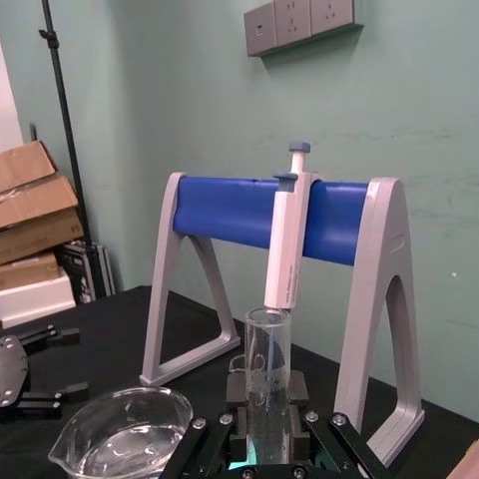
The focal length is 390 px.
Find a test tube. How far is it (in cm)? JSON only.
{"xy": [268, 324], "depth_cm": 14.9}
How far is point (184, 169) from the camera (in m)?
1.199
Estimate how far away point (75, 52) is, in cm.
156.1
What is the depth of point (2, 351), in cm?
39.0
